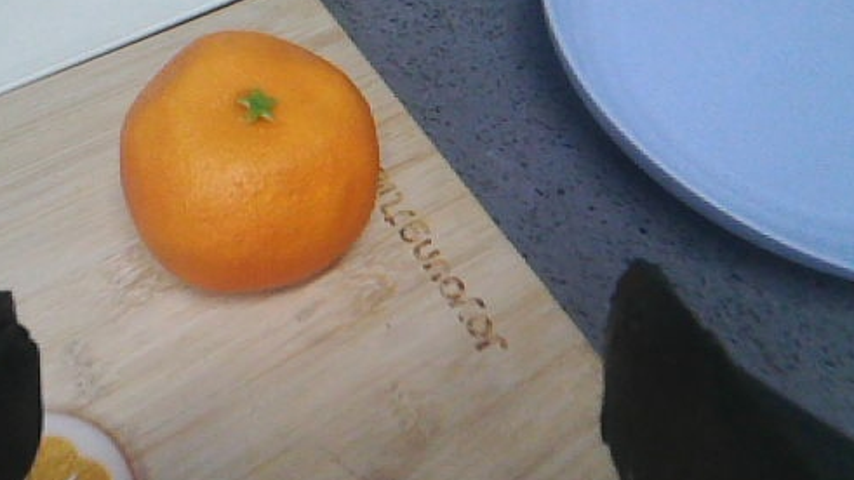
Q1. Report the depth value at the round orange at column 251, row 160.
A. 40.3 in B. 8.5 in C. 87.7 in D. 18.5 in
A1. B

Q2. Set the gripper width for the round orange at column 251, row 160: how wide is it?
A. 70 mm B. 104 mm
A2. A

